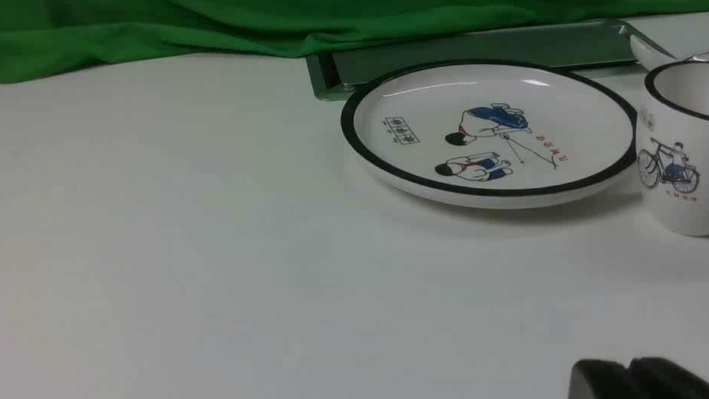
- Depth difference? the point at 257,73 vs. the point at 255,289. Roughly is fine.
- That's about 9 inches.
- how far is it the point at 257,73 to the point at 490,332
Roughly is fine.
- Just about 13 inches.
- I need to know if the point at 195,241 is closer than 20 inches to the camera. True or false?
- true
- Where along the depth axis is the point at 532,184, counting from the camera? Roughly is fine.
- I'd say 16 inches.
